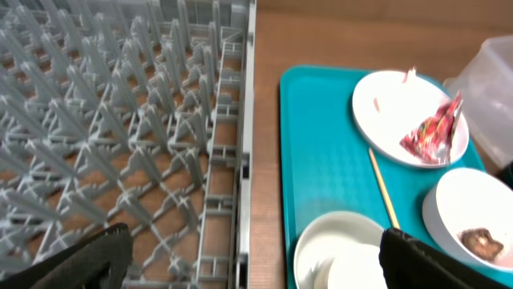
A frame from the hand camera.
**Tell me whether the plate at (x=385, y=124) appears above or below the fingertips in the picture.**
above

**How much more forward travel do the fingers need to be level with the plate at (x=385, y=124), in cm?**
31.8 centimetres

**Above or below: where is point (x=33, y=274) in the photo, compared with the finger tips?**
below

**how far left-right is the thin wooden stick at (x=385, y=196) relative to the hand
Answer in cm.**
17.5 centimetres right

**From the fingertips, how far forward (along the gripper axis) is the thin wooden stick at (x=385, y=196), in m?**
0.216 metres

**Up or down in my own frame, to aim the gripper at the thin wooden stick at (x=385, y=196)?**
down

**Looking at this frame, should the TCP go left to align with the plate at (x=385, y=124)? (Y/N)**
N

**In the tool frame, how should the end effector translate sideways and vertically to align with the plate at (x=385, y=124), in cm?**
20.7 centimetres right / 8.2 centimetres down

